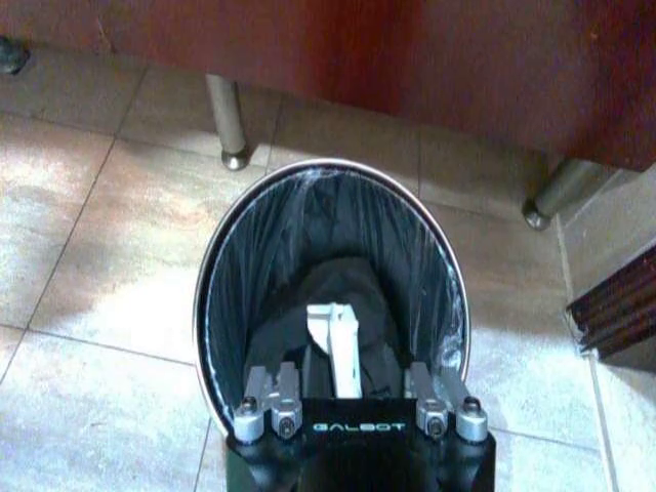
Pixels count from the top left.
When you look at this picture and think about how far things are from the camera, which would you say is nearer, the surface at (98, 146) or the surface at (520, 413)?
the surface at (520, 413)

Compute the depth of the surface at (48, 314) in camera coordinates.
approximately 52.3 centimeters

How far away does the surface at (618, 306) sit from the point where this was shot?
approximately 49.6 centimeters

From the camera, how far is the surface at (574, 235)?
approximately 61.4 centimeters

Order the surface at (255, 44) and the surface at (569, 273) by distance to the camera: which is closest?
the surface at (255, 44)

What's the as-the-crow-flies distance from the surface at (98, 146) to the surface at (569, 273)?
approximately 91.5 centimeters

